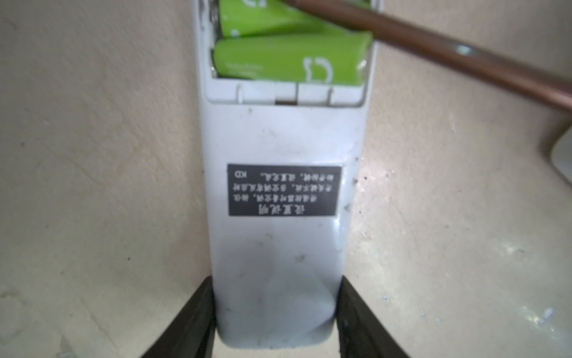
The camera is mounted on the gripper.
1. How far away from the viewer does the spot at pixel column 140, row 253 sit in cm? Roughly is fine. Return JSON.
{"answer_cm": 9}
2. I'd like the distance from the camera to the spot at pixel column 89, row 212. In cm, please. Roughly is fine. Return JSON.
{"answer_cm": 8}
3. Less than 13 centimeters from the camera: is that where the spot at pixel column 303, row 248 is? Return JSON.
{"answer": true}
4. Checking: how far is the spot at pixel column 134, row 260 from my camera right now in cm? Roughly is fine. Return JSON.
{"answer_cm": 9}
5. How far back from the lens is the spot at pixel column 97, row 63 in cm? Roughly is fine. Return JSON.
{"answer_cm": 7}
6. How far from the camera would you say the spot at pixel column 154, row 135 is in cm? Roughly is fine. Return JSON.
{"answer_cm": 8}
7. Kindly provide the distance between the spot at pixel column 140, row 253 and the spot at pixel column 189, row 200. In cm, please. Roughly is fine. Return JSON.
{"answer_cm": 3}
